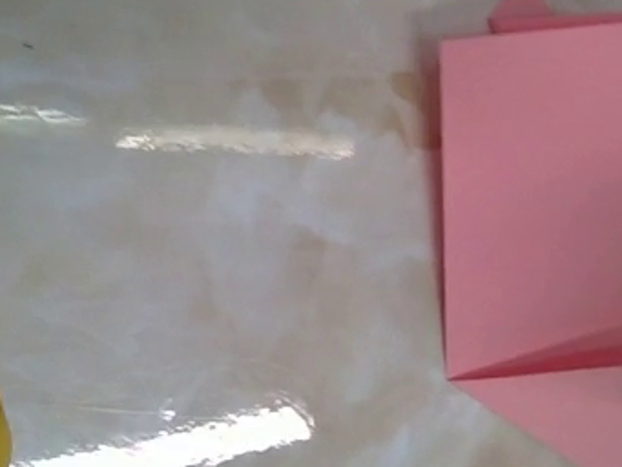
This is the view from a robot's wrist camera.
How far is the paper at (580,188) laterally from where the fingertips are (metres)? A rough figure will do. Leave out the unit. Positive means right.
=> +0.06
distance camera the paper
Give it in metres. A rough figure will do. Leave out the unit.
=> 0.20
